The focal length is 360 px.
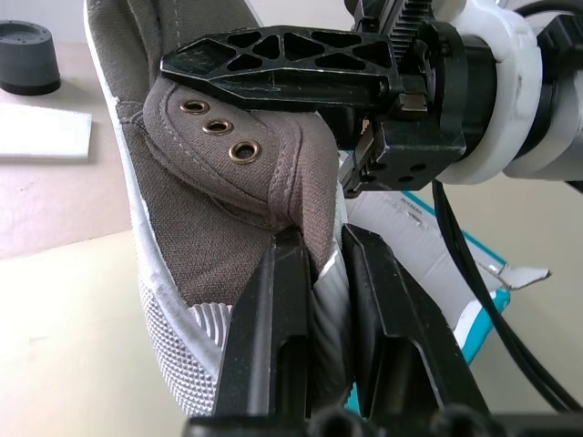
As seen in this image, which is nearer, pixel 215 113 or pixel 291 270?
pixel 291 270

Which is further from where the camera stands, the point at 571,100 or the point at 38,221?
the point at 38,221

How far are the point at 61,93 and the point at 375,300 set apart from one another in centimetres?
48.7

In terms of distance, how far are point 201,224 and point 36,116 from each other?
1.257 feet

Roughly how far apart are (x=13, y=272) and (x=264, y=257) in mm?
271

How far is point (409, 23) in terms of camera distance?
115 mm

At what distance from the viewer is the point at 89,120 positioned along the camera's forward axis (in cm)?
39.1

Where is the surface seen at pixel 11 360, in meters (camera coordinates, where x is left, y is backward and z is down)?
(0.173, -0.218, 0.087)

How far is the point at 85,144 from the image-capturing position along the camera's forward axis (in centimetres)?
36.5

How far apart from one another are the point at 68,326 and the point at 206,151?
0.21 meters

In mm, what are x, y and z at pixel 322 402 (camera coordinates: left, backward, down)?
(-6, -69, 36)

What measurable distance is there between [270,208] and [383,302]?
0.04 m

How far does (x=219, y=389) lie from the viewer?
0.06m

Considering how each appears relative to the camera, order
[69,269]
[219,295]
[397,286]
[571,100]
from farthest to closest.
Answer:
1. [69,269]
2. [571,100]
3. [219,295]
4. [397,286]

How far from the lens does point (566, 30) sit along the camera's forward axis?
0.352ft

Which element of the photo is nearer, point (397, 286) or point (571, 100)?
point (397, 286)

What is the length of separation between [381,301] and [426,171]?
0.07 metres

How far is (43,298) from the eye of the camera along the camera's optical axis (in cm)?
25.0

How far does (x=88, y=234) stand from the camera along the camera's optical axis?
29.7 cm

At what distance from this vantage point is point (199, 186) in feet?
0.33

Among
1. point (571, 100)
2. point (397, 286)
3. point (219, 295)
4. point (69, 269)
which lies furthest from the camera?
point (69, 269)

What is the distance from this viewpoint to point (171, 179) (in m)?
0.10

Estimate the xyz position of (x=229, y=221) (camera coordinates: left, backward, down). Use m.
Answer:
(0.018, -0.103, 0.001)
